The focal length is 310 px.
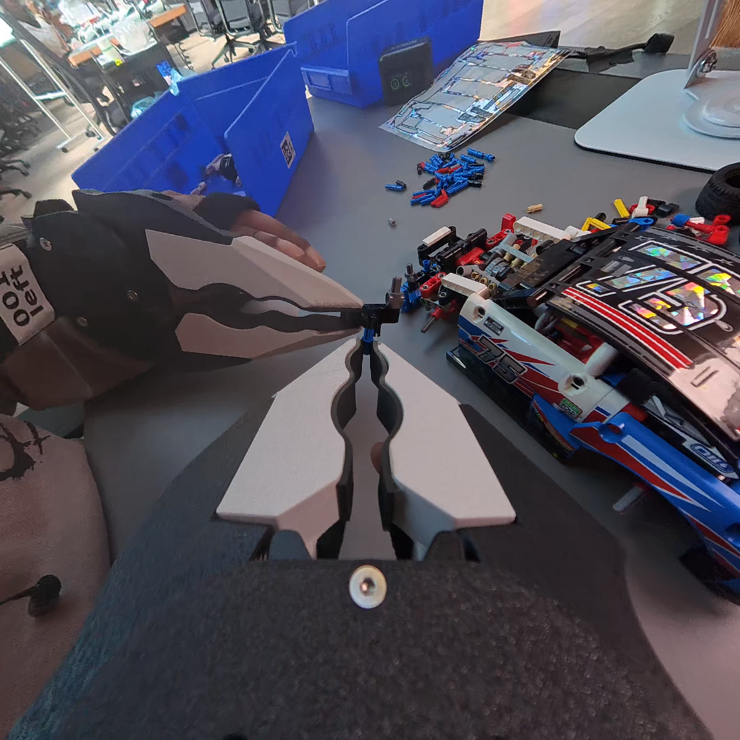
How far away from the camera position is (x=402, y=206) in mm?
342

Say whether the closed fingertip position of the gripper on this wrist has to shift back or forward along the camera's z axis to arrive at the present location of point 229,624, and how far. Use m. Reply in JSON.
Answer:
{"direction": "back", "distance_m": 0.107}

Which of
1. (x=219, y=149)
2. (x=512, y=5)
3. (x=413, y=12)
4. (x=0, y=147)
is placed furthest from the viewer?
(x=0, y=147)

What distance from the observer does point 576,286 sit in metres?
0.148

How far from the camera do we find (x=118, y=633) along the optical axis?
4.8 cm

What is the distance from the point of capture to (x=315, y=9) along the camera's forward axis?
547 mm

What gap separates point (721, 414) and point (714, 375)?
0.015m

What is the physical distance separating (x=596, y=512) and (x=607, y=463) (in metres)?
0.027

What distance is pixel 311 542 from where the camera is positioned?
0.072 meters

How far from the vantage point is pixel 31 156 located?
391.4 cm

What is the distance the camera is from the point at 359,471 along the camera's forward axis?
198 millimetres

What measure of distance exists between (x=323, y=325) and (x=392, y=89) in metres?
0.515

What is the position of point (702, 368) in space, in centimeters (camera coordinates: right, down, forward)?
(12.7, -0.1, 11.9)

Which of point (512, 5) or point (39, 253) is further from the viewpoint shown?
point (512, 5)

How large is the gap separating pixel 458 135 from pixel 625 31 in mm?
1753

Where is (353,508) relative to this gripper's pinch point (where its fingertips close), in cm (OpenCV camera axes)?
(-1.0, 9.8, 3.4)

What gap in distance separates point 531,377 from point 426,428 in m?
0.111

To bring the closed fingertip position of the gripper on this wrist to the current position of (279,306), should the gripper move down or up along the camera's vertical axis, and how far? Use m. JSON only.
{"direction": "up", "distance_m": 0.024}

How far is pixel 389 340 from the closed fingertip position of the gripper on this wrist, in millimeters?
98

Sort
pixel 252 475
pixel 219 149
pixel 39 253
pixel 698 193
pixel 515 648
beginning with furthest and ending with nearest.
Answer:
pixel 219 149 > pixel 698 193 > pixel 39 253 > pixel 252 475 > pixel 515 648

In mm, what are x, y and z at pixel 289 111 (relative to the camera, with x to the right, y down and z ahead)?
(-109, -350, 420)

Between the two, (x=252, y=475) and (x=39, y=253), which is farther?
(x=39, y=253)

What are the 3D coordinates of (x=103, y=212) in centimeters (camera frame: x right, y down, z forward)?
(-11.9, -7.0, 13.8)

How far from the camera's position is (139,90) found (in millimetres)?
1951

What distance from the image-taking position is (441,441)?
0.266 ft

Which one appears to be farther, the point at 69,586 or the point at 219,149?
the point at 219,149

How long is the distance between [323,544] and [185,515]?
13.6 centimetres
